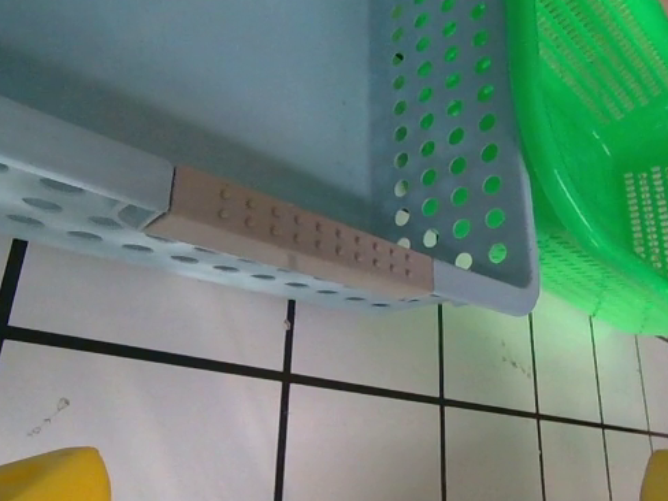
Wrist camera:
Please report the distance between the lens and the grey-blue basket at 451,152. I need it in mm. roughly 240 mm
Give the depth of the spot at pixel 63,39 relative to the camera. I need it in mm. roughly 185 mm
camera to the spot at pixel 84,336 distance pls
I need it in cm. roughly 16.8 cm
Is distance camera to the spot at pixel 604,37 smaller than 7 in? nope
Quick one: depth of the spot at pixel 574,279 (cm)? roughly 31.5 cm
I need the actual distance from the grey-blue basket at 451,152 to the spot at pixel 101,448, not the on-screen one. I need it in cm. roughly 17.7 cm
